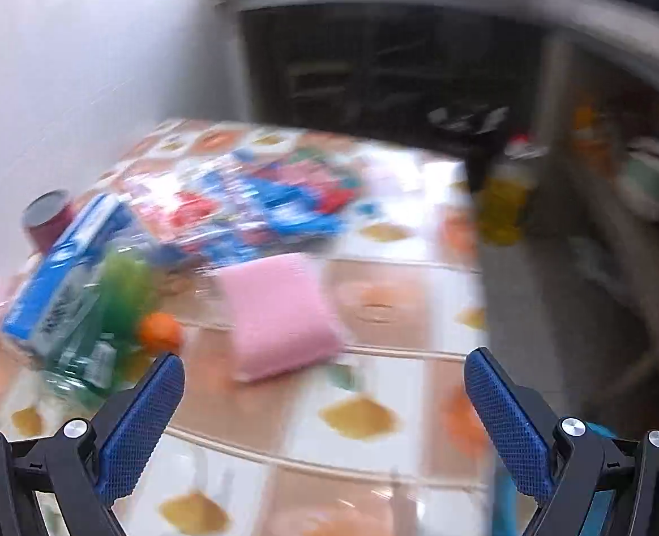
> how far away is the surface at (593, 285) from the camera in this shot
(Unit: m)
Depth: 0.856 m.
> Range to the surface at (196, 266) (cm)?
The surface at (196, 266) sits about 35.7 cm away.
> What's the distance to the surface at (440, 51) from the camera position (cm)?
Around 111.0 cm.
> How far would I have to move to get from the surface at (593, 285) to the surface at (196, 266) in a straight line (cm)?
They're about 111.0 cm apart.
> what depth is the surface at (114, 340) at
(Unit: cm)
25.8 cm or so.
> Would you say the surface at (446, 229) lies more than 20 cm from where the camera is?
yes
